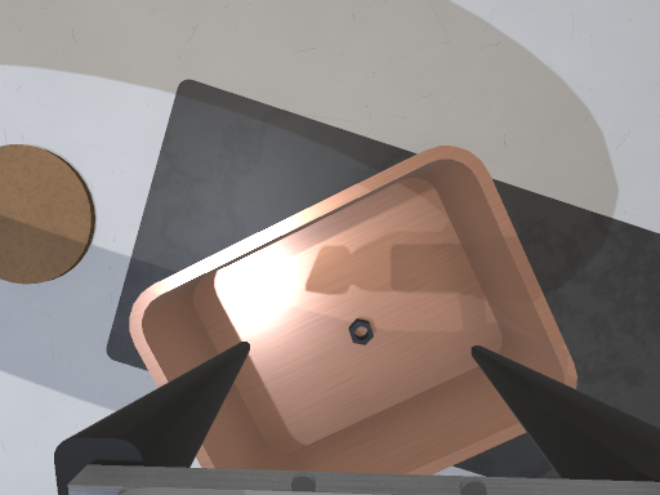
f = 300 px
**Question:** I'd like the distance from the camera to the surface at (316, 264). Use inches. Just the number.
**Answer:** 8.8

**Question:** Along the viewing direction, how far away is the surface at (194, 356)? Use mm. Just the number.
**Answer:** 199

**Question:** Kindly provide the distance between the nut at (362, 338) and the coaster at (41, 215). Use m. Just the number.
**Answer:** 0.254

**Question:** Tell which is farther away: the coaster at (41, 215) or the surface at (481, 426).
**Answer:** coaster at (41, 215)

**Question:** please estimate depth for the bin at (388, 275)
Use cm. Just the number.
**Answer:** 22.3

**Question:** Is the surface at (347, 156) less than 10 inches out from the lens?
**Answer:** yes

